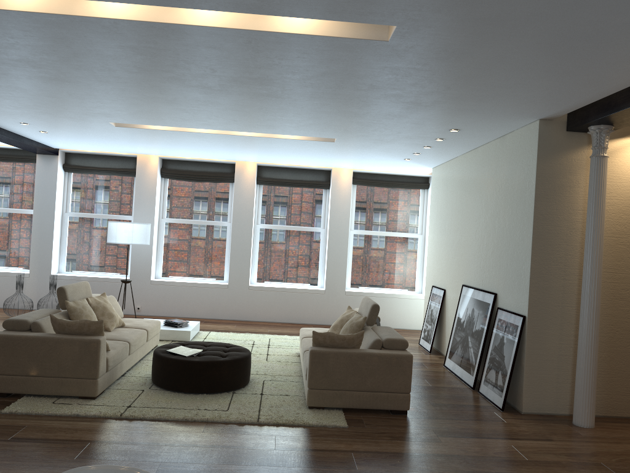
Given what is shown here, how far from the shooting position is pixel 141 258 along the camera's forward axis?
10.2m

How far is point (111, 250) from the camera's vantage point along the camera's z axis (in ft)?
34.6

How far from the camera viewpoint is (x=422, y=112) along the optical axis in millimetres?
5570

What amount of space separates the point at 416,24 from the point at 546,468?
3.37m

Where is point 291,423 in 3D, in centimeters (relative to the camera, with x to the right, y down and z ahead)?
(-21, 164, 478)

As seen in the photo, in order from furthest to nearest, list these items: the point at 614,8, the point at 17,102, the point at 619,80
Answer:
the point at 17,102 → the point at 619,80 → the point at 614,8

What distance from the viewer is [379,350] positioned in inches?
210

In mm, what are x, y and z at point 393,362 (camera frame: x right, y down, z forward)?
(753, 1207, 5236)

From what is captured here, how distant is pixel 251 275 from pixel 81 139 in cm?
393

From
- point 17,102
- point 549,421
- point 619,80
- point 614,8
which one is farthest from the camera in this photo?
point 17,102

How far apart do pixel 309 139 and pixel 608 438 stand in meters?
4.94

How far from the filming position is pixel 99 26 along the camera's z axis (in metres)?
3.72

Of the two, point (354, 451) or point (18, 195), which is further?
point (18, 195)

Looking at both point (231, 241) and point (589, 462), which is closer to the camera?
point (589, 462)

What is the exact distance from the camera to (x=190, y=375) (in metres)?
5.43

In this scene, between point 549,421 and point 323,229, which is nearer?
point 549,421

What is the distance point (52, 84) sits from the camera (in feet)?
17.5

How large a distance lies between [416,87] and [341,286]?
6.20m

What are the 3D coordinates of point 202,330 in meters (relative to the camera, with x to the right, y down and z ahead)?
(-1.88, 1.57, 9.11)

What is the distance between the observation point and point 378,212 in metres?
10.9

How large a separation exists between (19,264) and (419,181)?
7.90 metres

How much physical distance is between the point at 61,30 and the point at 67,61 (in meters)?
0.77

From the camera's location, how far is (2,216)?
1043 cm
